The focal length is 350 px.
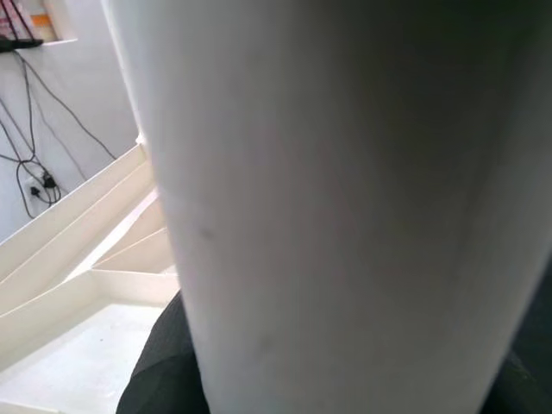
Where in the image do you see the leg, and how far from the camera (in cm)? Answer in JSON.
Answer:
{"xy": [345, 208], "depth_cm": 4.9}

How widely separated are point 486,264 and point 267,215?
35mm

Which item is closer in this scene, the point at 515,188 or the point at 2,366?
the point at 515,188

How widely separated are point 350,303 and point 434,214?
19 millimetres

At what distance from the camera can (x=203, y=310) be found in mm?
64

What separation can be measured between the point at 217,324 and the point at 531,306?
0.060m

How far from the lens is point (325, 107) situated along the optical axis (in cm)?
4.4

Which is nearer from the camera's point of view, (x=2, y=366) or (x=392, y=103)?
(x=392, y=103)

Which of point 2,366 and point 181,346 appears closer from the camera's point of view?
point 181,346

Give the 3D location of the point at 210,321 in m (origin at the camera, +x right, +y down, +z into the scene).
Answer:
(-0.012, 0.022, 0.064)

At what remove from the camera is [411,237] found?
0.164 feet

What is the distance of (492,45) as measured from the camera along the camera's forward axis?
4.1cm

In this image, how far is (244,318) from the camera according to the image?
0.060 m

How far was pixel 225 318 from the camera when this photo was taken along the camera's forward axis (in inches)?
2.43

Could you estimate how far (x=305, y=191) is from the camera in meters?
0.049

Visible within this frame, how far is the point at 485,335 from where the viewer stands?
6.1 centimetres

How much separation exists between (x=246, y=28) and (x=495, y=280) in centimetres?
5.4

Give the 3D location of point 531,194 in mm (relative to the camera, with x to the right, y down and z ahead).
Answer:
(38, -1, 52)
